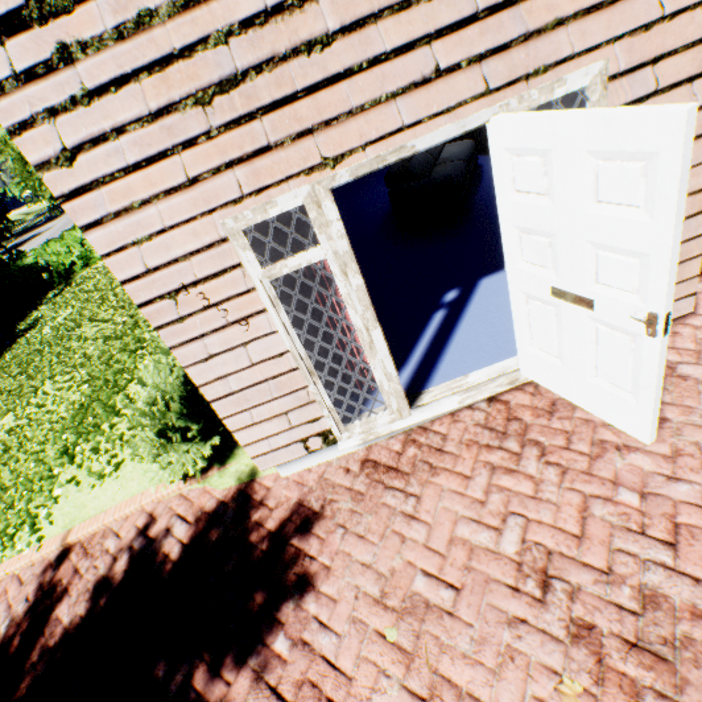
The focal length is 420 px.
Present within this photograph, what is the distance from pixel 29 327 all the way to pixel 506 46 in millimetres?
15802

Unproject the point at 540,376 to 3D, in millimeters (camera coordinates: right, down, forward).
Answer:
(1598, 213, 3667)

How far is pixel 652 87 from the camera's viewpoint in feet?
8.73

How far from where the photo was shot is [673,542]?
2770mm

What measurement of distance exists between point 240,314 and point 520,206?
6.69 feet

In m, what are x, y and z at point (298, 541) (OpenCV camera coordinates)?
(-0.46, 1.65, 3.70)

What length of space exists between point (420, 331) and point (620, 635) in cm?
304

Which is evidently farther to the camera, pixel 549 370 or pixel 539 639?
pixel 549 370

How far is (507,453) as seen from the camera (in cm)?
362

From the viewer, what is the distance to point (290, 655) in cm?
306

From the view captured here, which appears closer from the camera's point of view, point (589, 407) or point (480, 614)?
point (480, 614)

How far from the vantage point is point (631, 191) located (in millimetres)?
2125

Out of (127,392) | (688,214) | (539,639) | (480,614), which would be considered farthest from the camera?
(127,392)

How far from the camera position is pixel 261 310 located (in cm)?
305

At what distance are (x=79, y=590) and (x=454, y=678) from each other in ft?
12.3

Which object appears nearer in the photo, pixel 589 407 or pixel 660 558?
pixel 660 558

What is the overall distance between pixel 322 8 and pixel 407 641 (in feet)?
12.5

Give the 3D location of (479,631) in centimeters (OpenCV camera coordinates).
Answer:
(81, 178, 278)

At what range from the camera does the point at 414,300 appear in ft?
17.6

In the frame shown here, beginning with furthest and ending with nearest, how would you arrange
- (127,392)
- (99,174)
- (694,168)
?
(127,392), (694,168), (99,174)

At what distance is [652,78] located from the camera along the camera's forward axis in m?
2.63

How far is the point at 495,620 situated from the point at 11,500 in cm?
657

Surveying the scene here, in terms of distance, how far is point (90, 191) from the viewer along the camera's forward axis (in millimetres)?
2399
